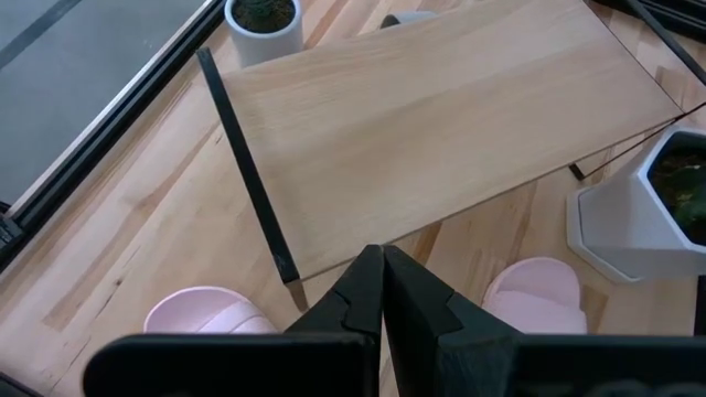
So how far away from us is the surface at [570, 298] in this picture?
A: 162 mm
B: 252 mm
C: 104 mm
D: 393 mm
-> D
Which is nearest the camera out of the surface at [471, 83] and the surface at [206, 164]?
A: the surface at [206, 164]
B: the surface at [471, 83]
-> B
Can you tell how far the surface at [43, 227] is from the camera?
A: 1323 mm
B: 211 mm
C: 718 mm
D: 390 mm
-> D
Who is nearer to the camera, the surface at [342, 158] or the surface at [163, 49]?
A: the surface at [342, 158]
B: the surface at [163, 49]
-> A
